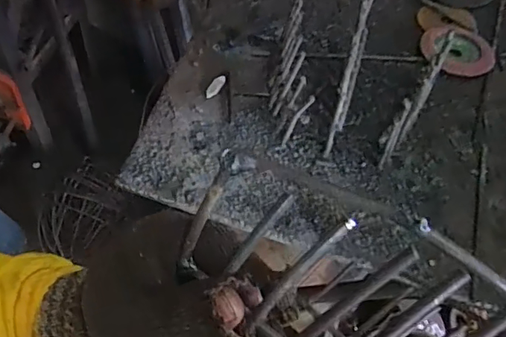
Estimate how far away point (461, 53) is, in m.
0.619
